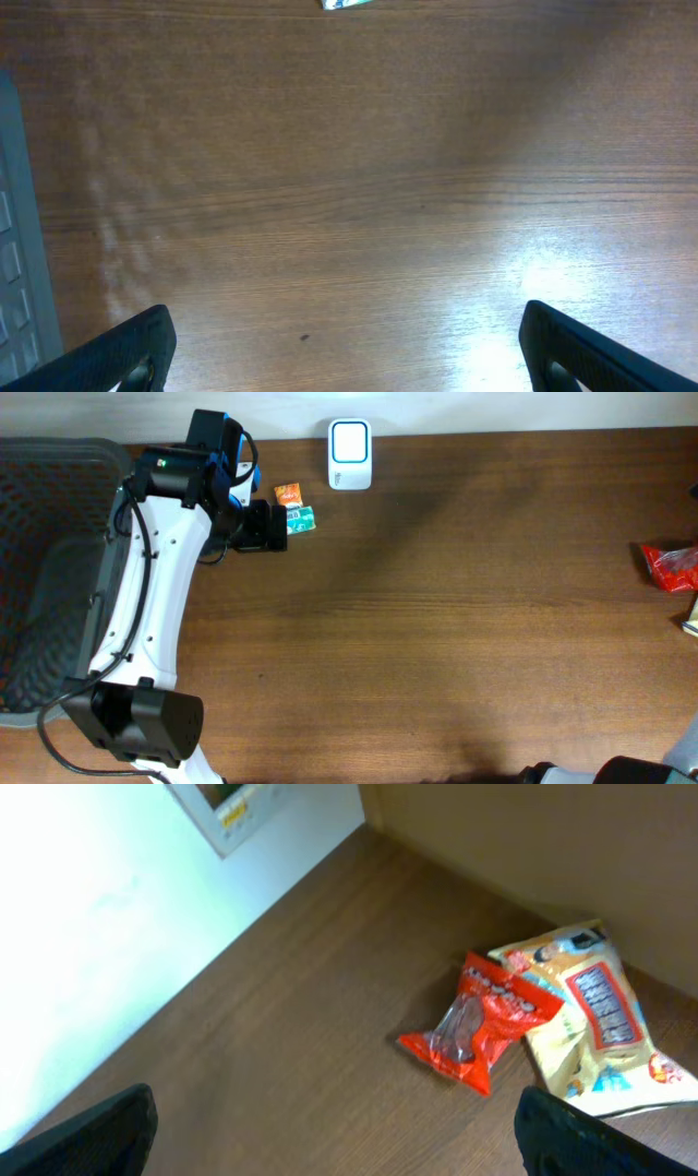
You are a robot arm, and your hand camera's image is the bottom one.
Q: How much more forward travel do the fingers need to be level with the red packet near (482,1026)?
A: ~25.2 cm
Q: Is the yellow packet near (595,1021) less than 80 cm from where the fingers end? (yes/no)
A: yes
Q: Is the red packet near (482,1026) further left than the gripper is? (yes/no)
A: no
